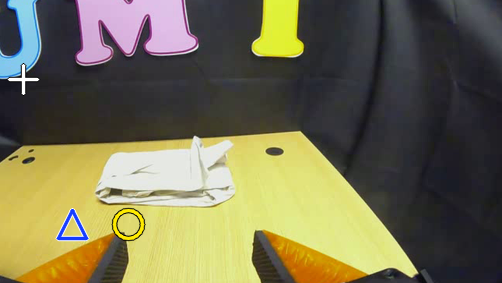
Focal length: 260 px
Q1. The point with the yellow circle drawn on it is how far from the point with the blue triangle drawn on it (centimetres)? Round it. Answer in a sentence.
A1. The point with the blue triangle drawn on it and the point with the yellow circle drawn on it are 13 cm apart.

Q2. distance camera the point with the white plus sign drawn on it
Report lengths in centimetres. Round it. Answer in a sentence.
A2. The depth of the point with the white plus sign drawn on it is 53 cm.

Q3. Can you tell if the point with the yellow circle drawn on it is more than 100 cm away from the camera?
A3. no

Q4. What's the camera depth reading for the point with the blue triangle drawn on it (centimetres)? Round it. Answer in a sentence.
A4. In camera coordinates, the point with the blue triangle drawn on it has a depth of 41 cm.

